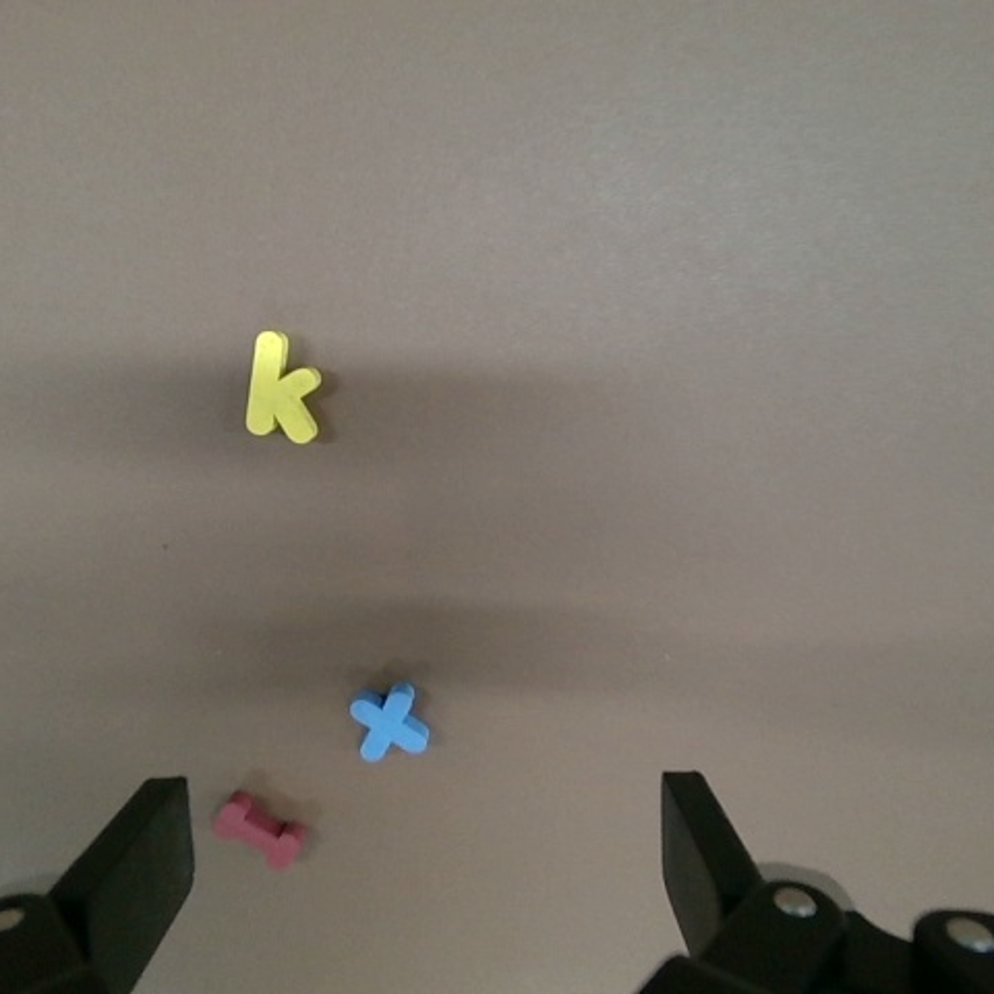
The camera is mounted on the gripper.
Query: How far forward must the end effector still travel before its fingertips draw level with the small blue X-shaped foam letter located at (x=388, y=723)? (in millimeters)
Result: roughly 113 millimeters
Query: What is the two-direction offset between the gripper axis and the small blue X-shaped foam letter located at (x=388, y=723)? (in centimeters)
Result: 2.0 centimeters to the left; 3.1 centimeters down
